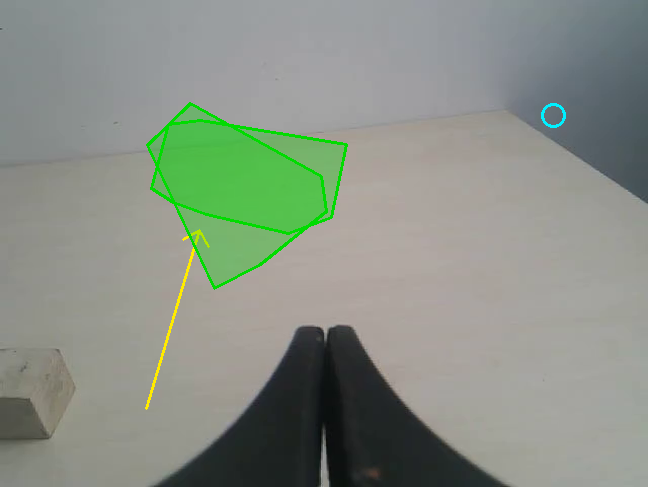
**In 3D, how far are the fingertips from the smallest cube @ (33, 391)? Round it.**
25cm

